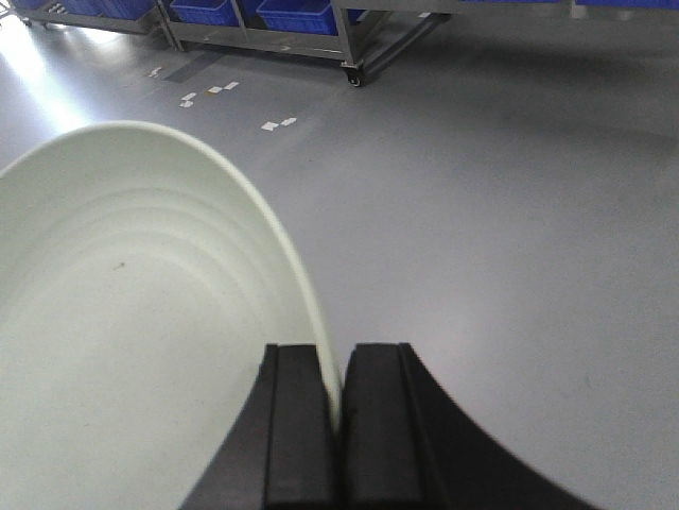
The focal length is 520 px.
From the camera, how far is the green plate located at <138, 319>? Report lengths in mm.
Around 219mm
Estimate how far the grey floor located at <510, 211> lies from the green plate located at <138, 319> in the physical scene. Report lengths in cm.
Around 138.6cm
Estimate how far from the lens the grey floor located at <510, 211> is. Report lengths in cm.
Around 148.0cm
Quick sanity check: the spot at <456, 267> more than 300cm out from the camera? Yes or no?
No
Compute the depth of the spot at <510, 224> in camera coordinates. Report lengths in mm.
Around 1442mm
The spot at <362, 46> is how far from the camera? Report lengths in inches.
Around 90.6in
